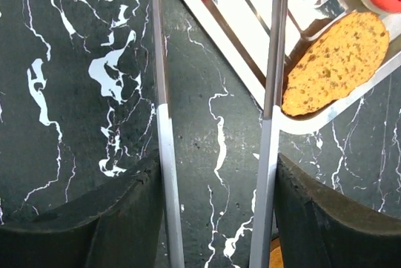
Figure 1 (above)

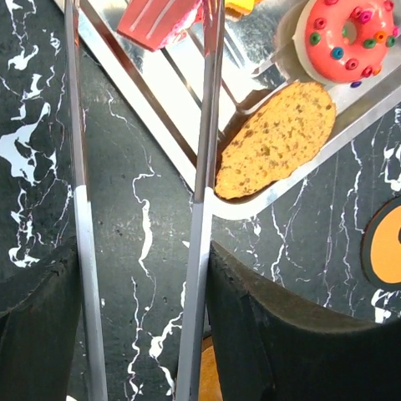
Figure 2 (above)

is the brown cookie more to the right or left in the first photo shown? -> right
